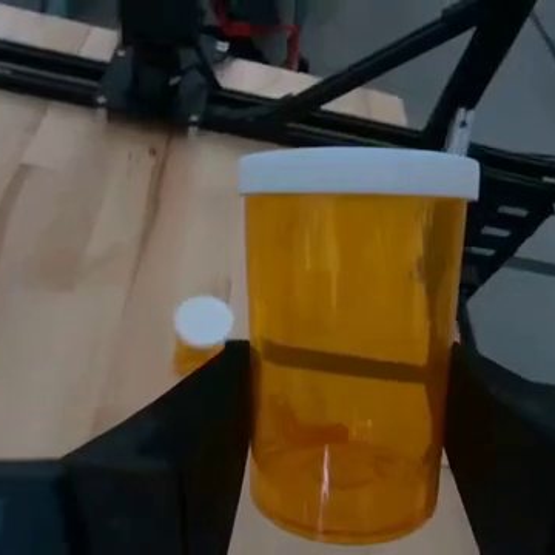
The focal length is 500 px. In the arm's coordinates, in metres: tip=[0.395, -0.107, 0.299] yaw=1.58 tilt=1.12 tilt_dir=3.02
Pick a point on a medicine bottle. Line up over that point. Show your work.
Medicine bottle: at (349, 333)
Where the gripper would land: (348, 369)
Gap right in the picture ≈ -0.008 m
Gap up in the picture ≈ -0.008 m (measured in the arm's xy plane; from this camera angle, the point appears above the landing spot)
Picture right, in the arm's axes = (cos(yaw), sin(yaw)) = (cos(1.58), sin(1.58)) = (-0.009, 1.000)
Picture up, in the arm's axes = (-sin(yaw), cos(yaw)) = (-1.000, -0.009)
Move = gap right * picture right + gap up * picture up = -0.008 * (-0.009, 1.000) + (-0.008) * (-1.000, -0.009) = (0.008, -0.008) m
New position = tip + move = (0.395, -0.107) + (0.008, -0.008) = (0.403, -0.115) m
Distance to move = sqrt(0.008^2 + (-0.008)^2) = 0.011 m
Lined up before moving (within 0.02 m)? 0.011 < 0.02, so yes
